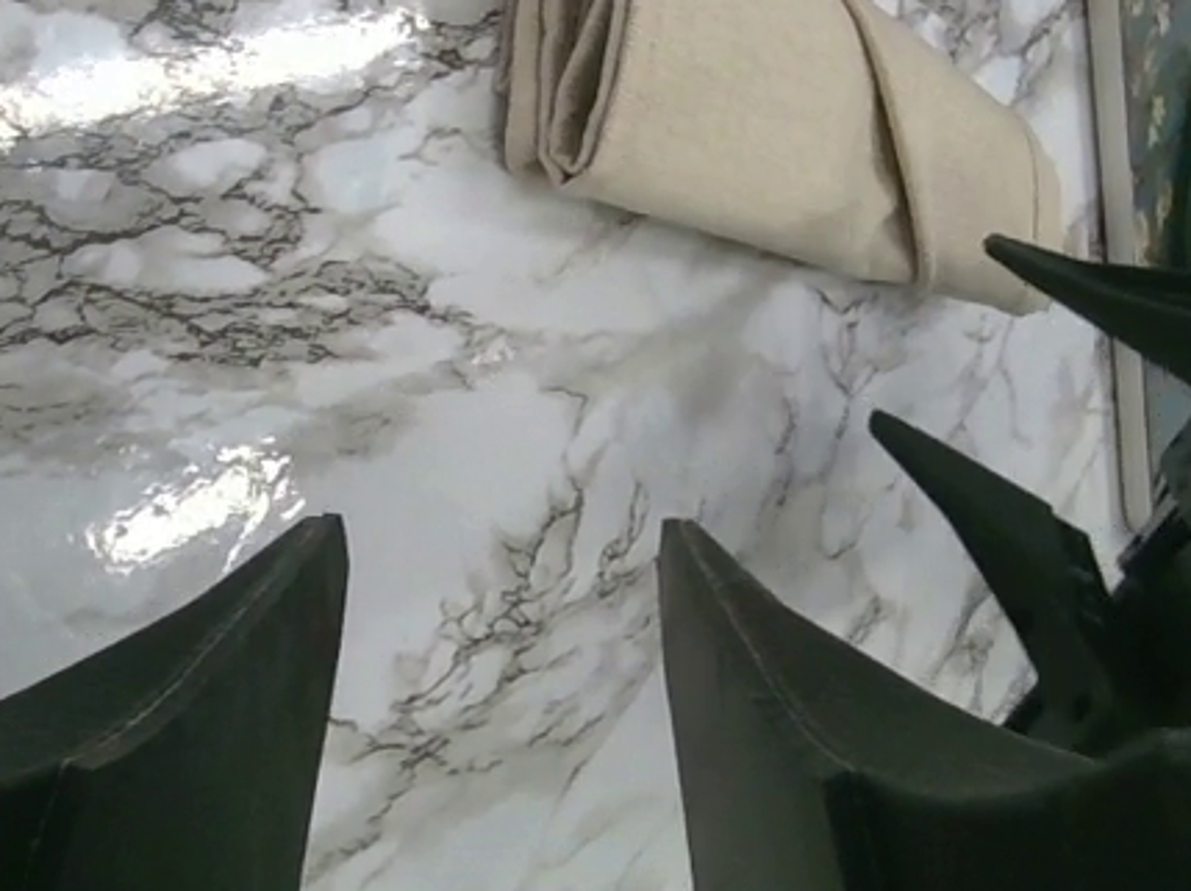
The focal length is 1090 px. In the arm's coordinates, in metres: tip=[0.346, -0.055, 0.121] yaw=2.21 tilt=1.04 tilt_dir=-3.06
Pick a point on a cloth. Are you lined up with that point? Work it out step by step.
Cloth: at (695, 76)
Where the gripper would land if lowered vertically: (179, 478)
Gap right in the picture: about 0.117 m
Gap up in the picture: about 0.094 m
Picture right, in the arm's axes = (cos(yaw), sin(yaw)) = (cos(2.21), sin(2.21)) = (-0.597, 0.803)
Picture up, in the arm's axes = (-sin(yaw), cos(yaw)) = (-0.803, -0.597)
Move = gap right * picture right + gap up * picture up = 0.117 * (-0.597, 0.803) + 0.094 * (-0.803, -0.597) = (-0.145, 0.038) m
New position = tip + move = (0.346, -0.055) + (-0.145, 0.038) = (0.201, -0.017) m
Distance to move = sqrt((-0.145)^2 + 0.038^2) = 0.150 m
Lined up (within 0.02 m)? 0.150 >= 0.02, so no
